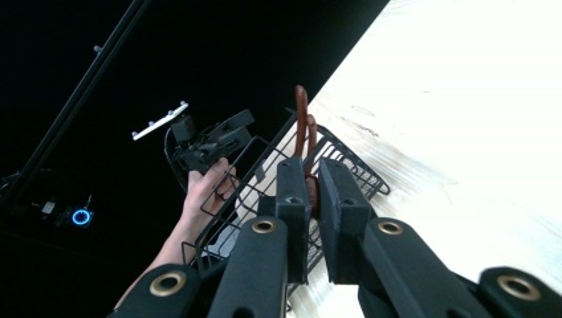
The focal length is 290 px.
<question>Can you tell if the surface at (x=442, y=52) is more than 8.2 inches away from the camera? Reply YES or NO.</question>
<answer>YES</answer>
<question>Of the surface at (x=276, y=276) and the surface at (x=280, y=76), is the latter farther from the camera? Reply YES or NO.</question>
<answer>YES</answer>
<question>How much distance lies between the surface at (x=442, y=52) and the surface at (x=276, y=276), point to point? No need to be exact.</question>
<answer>17 inches</answer>
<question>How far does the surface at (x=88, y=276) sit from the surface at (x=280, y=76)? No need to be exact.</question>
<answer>41 inches</answer>
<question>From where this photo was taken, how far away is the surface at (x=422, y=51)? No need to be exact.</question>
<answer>16 inches</answer>
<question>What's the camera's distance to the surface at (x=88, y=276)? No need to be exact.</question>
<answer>42 inches</answer>
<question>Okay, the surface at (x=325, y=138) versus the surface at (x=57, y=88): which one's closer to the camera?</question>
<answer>the surface at (x=325, y=138)</answer>
